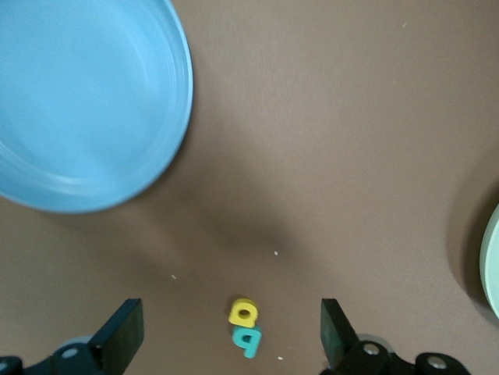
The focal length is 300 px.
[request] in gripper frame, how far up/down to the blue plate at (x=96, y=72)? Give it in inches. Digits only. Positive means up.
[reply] 5.8
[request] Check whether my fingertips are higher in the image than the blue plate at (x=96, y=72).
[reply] no
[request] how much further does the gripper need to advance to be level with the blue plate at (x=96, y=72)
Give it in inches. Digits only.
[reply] 3.1
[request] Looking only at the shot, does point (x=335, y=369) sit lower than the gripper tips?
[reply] yes
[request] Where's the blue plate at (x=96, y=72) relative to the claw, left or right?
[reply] left
